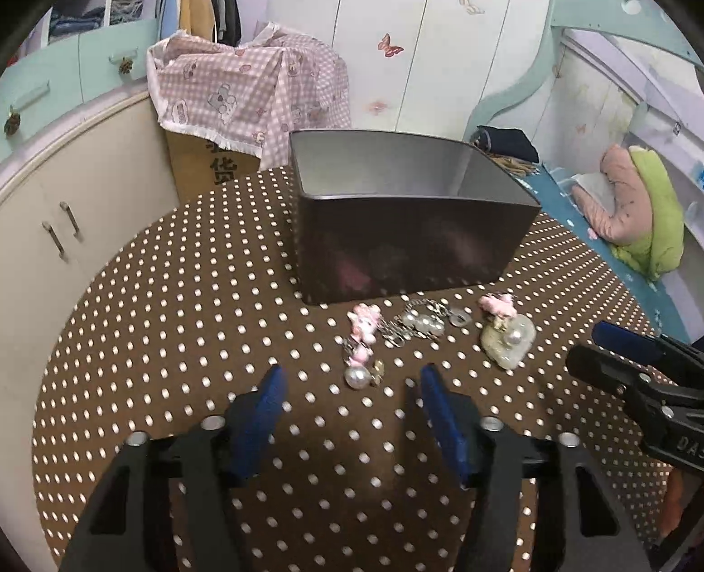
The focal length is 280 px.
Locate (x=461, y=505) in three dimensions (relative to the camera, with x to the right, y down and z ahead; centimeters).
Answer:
(4.9, 9.7, 8.9)

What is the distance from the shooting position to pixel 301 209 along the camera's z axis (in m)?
0.112

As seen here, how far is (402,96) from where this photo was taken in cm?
119.9

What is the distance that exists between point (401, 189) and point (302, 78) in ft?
2.330

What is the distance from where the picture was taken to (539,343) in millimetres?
153

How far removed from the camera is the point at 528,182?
43.87 inches

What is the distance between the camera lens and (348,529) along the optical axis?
0.267ft

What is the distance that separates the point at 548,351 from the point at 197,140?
0.989 m

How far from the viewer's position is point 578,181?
1038 millimetres

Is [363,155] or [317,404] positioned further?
[363,155]

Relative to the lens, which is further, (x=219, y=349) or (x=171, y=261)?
(x=171, y=261)

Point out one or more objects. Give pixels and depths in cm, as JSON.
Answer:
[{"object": "cardboard box", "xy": [209, 162], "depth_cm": 77.9}]

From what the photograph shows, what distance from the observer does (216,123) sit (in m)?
0.635

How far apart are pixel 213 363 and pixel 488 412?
0.142 m

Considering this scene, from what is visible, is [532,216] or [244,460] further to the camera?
[532,216]

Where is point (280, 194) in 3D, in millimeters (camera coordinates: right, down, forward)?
(-62, -80, 230)

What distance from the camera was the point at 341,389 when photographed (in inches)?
4.91

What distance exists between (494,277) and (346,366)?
122mm
